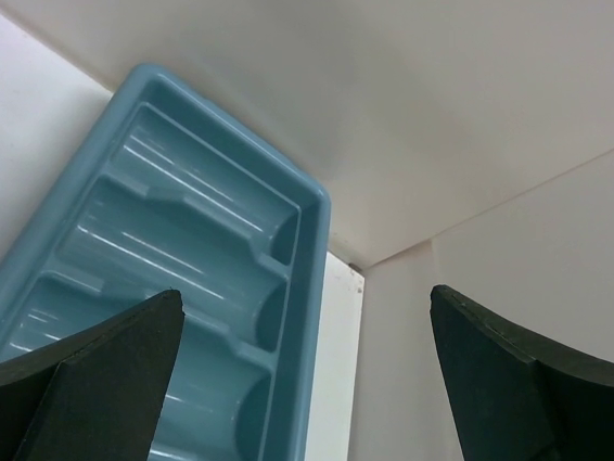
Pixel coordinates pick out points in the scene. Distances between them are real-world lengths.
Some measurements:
How far would I have to move to get from the spot at (548, 290) to the spot at (335, 436) in a straight line? No need to be exact.
=> Roughly 32 cm.
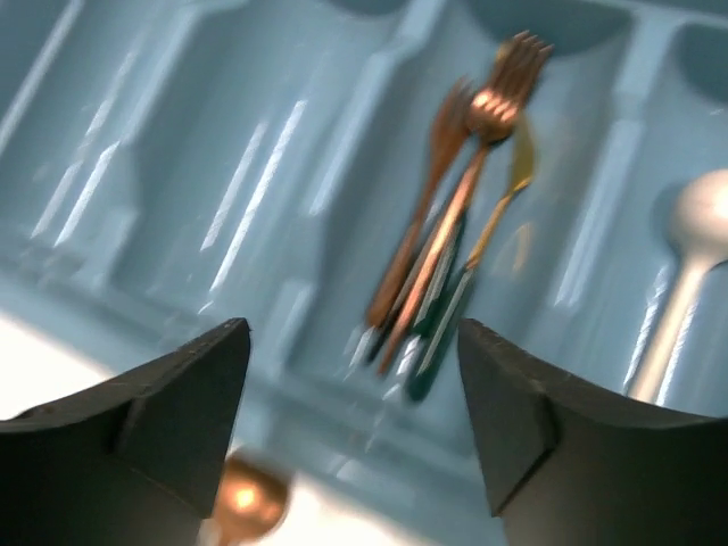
How far would I have to move to get from the spot at (178, 162) to the spot at (64, 425) in a straight line? No need to be exact.
=> Roughly 23 cm.
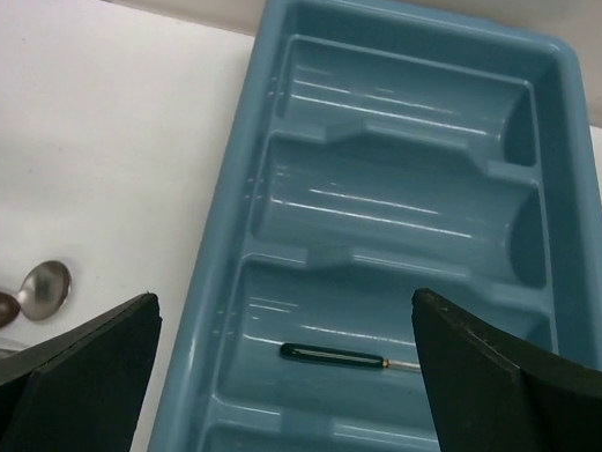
How far would I have to move to get from the spot at (380, 274) to the spot at (72, 65) in a straight line? No need to be exact.
=> Roughly 39 cm.
